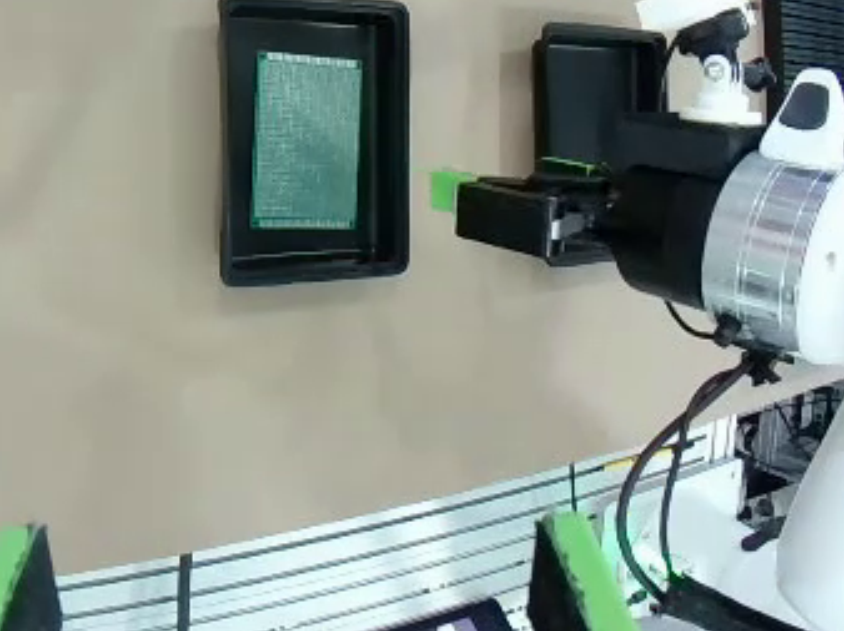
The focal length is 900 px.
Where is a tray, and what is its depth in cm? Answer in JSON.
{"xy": [315, 270], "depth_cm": 60.1}
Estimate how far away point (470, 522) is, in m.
0.896
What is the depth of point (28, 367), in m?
0.560
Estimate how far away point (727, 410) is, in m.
0.842
